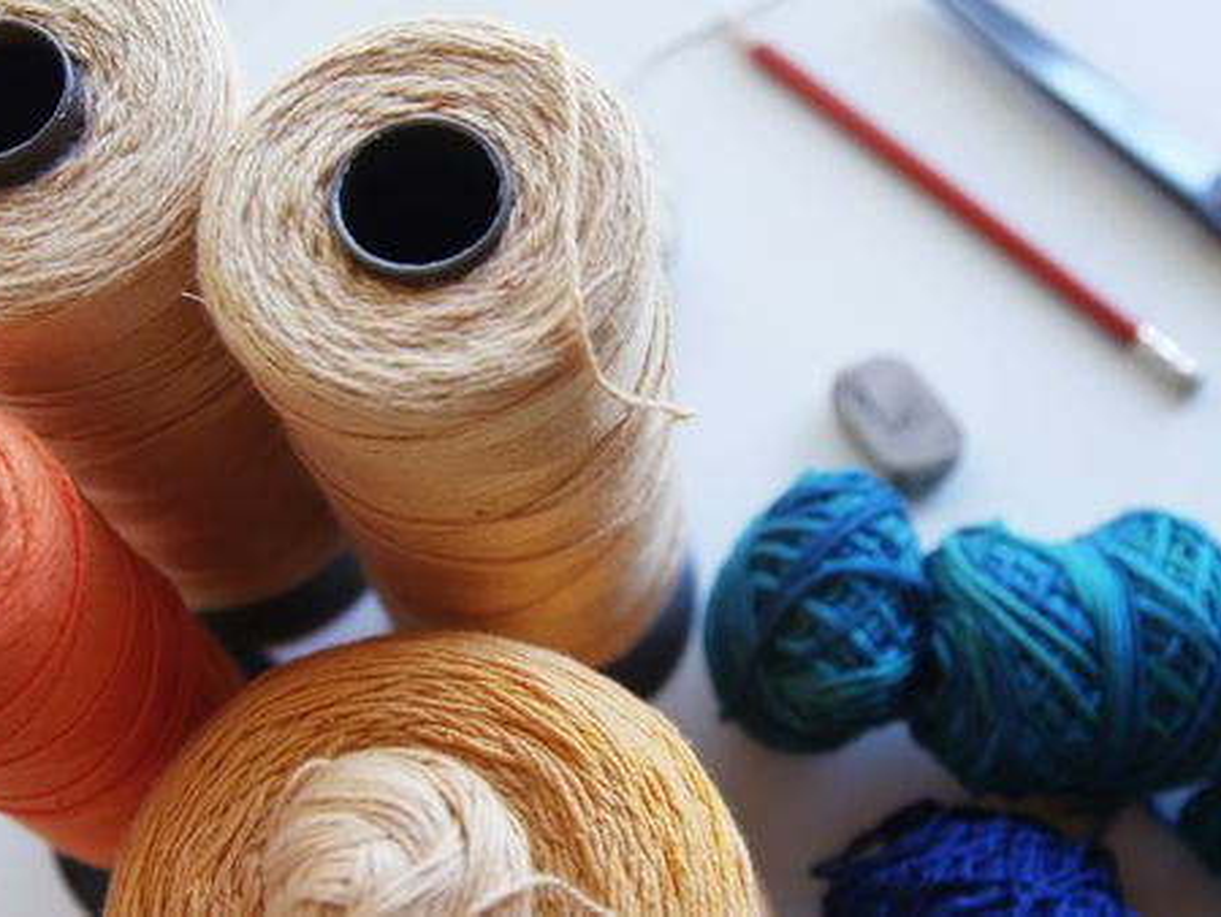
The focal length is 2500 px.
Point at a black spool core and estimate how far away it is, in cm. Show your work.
Pixel: (421, 199)
Endpoints: (335, 223), (508, 177)
Size in pixels = √((508 - 335)² + (223 - 177)²) = 179 px
Actual size ≈ 3.8 cm
Depth = focal length · actual size / size in pixels = 2500 · 3.8 / 179 = 53.1 cm
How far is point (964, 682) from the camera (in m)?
0.600
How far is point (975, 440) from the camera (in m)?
0.688
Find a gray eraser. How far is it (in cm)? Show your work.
Pixel: (899, 424)
Endpoints: (850, 367), (942, 478)
Size in pixels = √((942 - 850)² + (478 - 367)²) = 144 px
Actual size ≈ 3.9 cm
Depth = focal length · actual size / size in pixels = 2500 · 3.9 / 144 = 67.7 cm
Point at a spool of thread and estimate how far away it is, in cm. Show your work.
Pixel: (468, 332)
Endpoints: (354, 44), (636, 685)
Size in pixels = √((636 - 354)² + (685 - 44)²) = 700 px
Actual size ≈ 14.4 cm
Depth = focal length · actual size / size in pixels = 2500 · 14.4 / 700 = 51.4 cm
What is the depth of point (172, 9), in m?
0.538
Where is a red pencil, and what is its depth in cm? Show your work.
Pixel: (980, 218)
Endpoints: (731, 28), (1197, 381)
Size in pixels = √((1197 - 731)² + (381 - 28)²) = 585 px
Actual size ≈ 16.4 cm
Depth = focal length · actual size / size in pixels = 2500 · 16.4 / 585 = 70.1 cm
